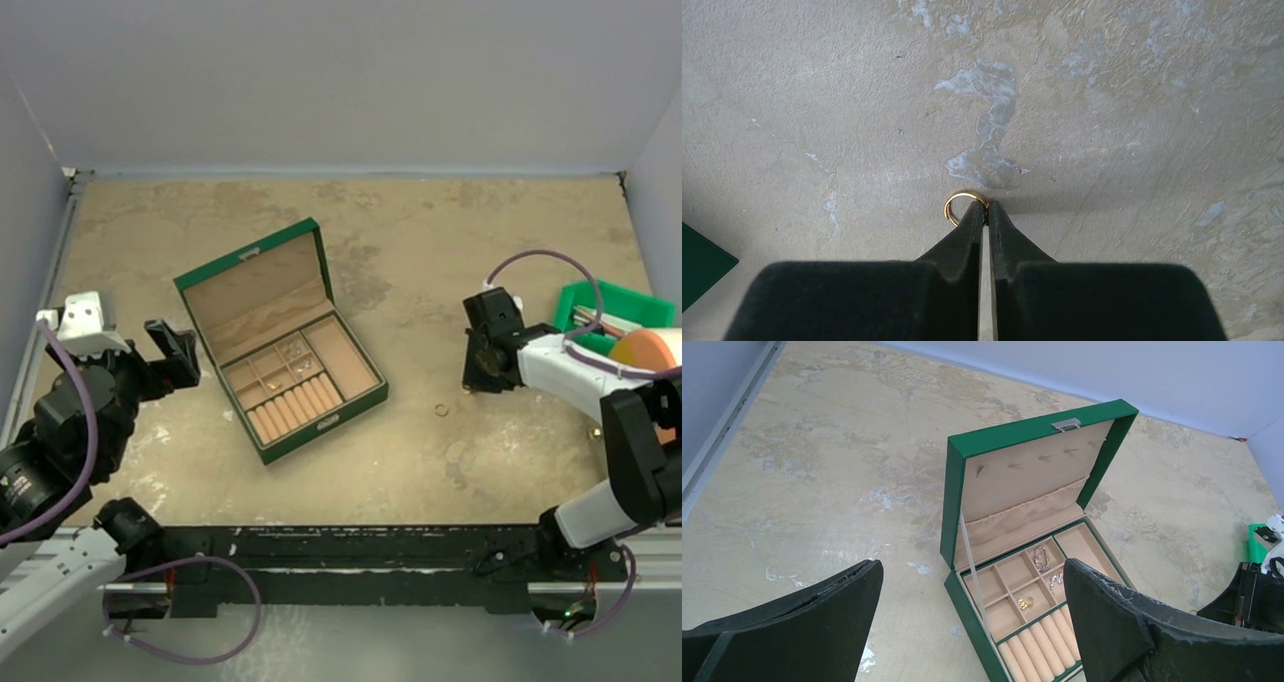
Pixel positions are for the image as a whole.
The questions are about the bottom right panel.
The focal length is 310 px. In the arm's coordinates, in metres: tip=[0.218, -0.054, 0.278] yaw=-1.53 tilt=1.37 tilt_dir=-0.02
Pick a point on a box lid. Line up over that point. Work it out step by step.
Box lid: at (1030, 469)
Spot straight below the gripper: (921, 642)
Gap right in the picture ≈ 0.087 m
Gap up in the picture ≈ 0.162 m
Picture right, in the arm's axes = (cos(yaw), sin(yaw)) = (cos(-1.53), sin(-1.53)) = (0.041, -0.999)
Picture up, in the arm's axes = (-sin(yaw), cos(yaw)) = (0.999, 0.041)
Move = gap right × picture right + gap up × picture up = 0.087 × (0.041, -0.999) + 0.162 × (0.999, 0.041) = (0.165, -0.080) m
Target = tip + move = (0.218, -0.054) + (0.165, -0.080) = (0.383, -0.134) m
Distance to move = √(0.165² + (-0.080)²) = 0.183 m
Lined up to begin with (within 0.02 m)? 0.183 ≥ 0.02, so no
